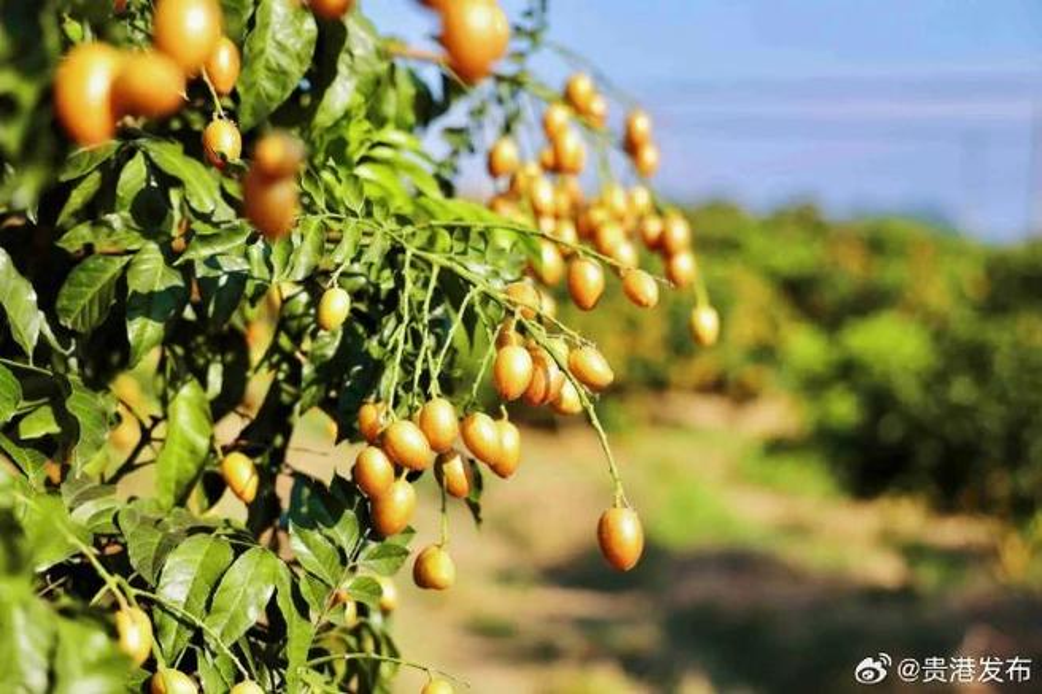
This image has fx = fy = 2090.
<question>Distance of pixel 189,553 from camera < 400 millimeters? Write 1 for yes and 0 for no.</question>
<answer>0</answer>
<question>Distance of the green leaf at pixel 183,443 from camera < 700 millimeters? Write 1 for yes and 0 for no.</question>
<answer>0</answer>
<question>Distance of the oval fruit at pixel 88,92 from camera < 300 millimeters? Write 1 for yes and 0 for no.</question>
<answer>0</answer>
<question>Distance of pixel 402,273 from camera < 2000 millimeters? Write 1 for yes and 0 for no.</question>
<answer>1</answer>
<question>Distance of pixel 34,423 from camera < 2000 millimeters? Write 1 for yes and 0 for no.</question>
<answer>1</answer>
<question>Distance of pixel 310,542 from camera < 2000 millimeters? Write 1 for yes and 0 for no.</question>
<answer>1</answer>
